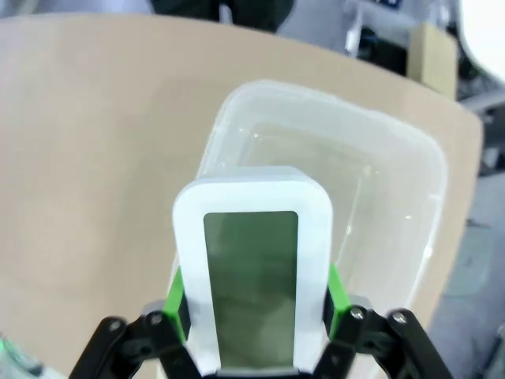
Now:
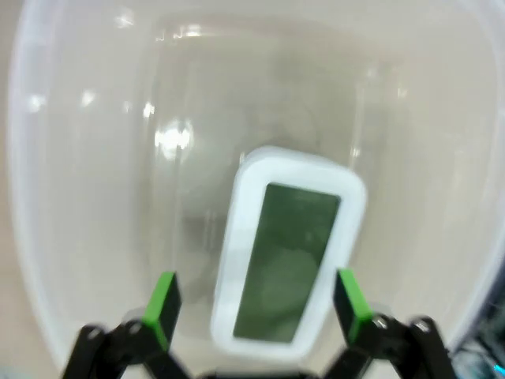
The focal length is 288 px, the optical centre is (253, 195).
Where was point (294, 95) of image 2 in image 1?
[322, 180]
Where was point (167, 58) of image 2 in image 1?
[253, 147]
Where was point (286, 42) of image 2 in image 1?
[321, 148]
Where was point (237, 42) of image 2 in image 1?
[294, 145]
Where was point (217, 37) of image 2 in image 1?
[283, 140]
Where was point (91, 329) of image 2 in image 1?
on the gripper
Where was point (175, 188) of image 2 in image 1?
hidden
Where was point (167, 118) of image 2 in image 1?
hidden
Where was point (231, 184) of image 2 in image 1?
hidden
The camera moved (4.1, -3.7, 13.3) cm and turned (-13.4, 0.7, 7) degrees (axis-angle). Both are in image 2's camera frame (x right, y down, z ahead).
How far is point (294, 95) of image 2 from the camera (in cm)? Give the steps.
Same point in image 1: (322, 180)
Lens distortion: small
Without the rotation = (322, 180) rotated by (13.4, -0.7, -7) degrees = (315, 102)
Shift in x = 315 − 294 = 21 px
Pixels from centre = 315 − 253 = 62 px
Depth = (focal length × move right − pixels from centre × move ahead) / shift = (288 × 4.1 − 62 × 13.3) / 21 = (1180.8 − 824.6) / 21 = 356.2 / 21 = 17.0 cm
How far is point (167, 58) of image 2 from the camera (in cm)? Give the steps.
Same point in image 1: (253, 147)
Lens distortion: too large to triangulate
Estimated depth ≈ 16.9 cm
